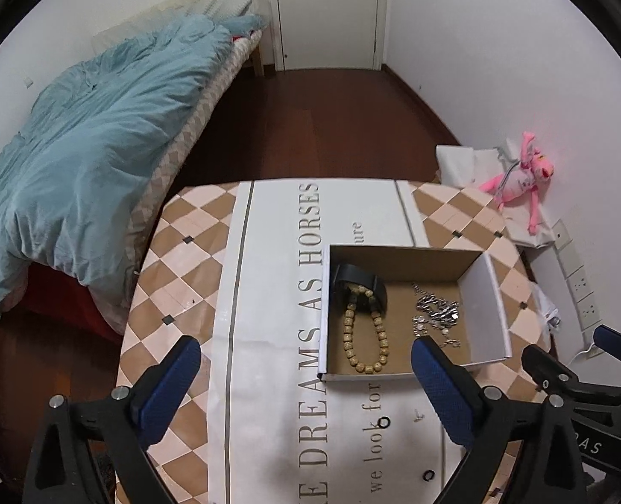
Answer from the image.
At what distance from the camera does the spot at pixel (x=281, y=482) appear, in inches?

7.0in.

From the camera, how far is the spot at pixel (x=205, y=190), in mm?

390mm, roughly.

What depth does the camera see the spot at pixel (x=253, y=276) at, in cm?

Close to 30.5cm.

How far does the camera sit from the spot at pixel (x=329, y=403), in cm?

Depth: 22.6cm.

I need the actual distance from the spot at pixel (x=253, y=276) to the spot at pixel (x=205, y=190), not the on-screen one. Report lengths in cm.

approx 18.3cm

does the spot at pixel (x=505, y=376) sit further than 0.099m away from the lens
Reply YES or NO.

YES

